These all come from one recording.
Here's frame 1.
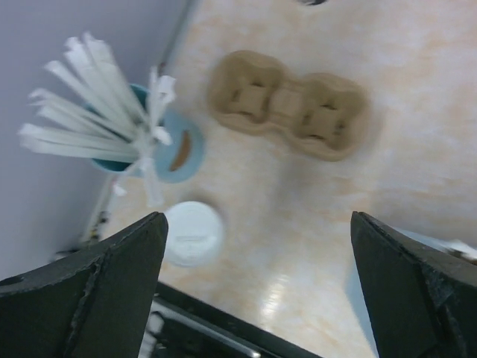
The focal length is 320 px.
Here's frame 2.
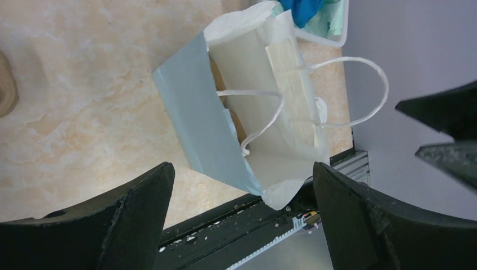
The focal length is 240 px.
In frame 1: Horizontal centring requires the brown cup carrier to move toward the left.
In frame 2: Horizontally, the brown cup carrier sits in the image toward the left.
